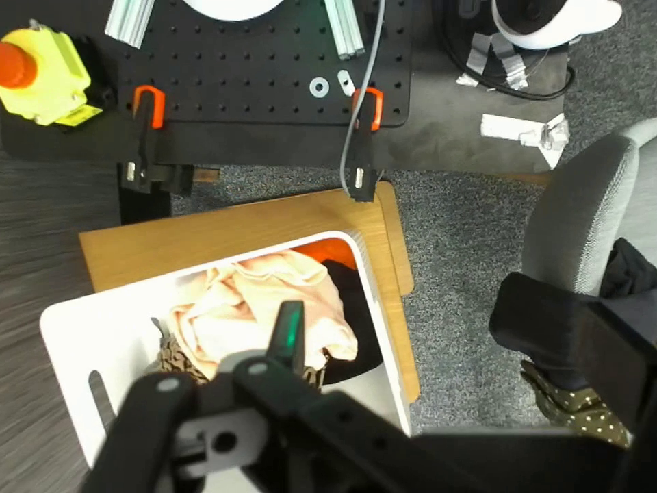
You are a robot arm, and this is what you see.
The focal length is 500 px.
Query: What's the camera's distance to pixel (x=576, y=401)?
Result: 49.9 centimetres from the camera.
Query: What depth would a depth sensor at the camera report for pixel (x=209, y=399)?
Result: 11.2 centimetres from the camera.
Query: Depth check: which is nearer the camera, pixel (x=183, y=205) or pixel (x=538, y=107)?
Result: Going with pixel (x=538, y=107).
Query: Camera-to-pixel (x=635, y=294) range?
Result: I'd say 51.2 centimetres.
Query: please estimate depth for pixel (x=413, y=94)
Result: The camera is 49.2 centimetres from pixel (x=413, y=94).
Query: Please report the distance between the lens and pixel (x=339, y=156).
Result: About 51.1 centimetres from the camera.
